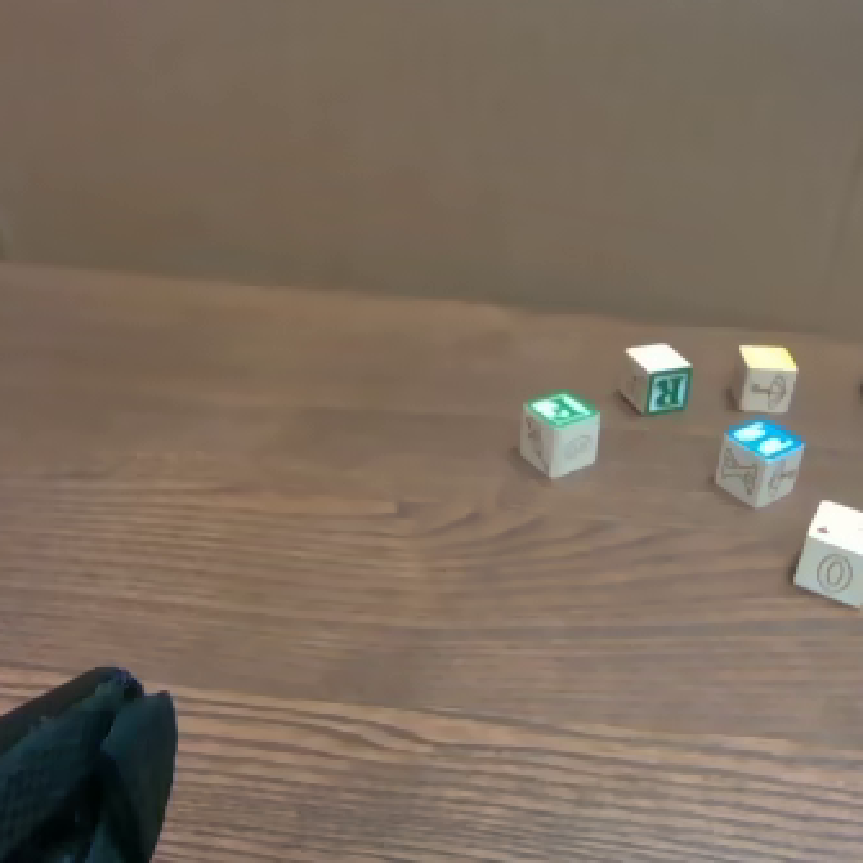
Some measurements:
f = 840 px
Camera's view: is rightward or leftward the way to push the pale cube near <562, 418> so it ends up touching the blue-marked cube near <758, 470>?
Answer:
rightward
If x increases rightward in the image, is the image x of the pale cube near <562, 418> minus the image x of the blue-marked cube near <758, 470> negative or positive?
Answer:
negative
